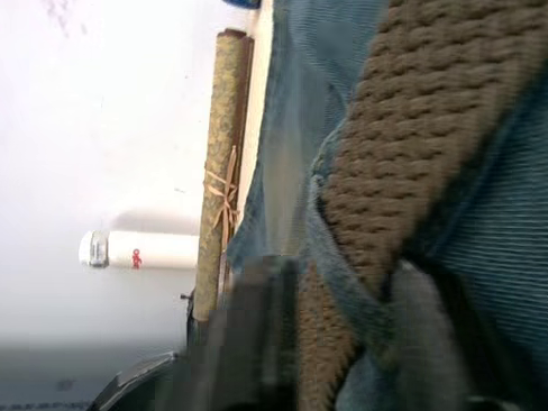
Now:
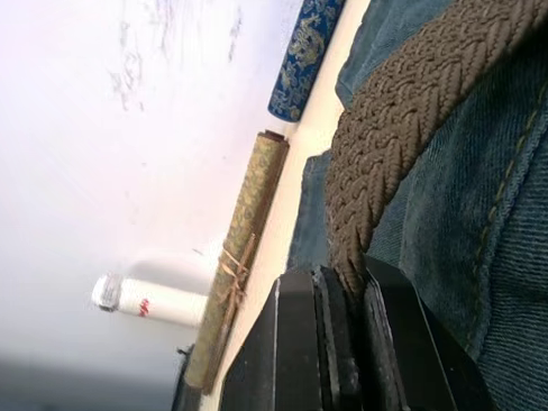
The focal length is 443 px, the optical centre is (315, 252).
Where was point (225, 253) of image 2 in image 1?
[208, 174]
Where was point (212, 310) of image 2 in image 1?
[207, 237]
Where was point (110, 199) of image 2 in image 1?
[75, 147]
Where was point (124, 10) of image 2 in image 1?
out of view
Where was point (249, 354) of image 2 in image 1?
on the gripper
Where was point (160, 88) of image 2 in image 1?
[99, 4]
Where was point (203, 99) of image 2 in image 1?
[150, 10]
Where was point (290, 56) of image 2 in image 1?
out of view
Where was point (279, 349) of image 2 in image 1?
on the gripper
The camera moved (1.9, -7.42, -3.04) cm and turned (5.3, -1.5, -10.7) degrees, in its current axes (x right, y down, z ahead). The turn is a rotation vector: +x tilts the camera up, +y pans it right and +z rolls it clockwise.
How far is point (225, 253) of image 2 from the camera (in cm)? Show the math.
In image 1: (208, 174)
Lens distortion: small
Without the rotation = (208, 174) rotated by (-5.3, 1.5, 10.7) degrees = (234, 199)
Parallax in y = 199 - 253 = -54 px
Pixels from centre = 199 - 252 = -53 px
Depth = (focal length · move down - pixels from centre · move ahead) / parallax = (443 · (-7.42) - (-53) · (-3.04)) / (-54) = (-3287.06 - 161.12) / (-54) = -3448.18 / (-54) = 63.9 cm
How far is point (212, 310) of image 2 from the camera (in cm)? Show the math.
In image 1: (207, 237)
Lens distortion: small
Without the rotation = (207, 237) rotated by (-5.3, 1.5, 10.7) degrees = (220, 259)
Parallax in y = 259 - 310 = -51 px
Pixels from centre = 259 - 252 = 7 px
Depth = (focal length · move down - pixels from centre · move ahead) / parallax = (443 · (-7.42) - 7 · (-3.04)) / (-51) = (-3287.06 - (-21.28)) / (-51) = -3265.78 / (-51) = 64.0 cm
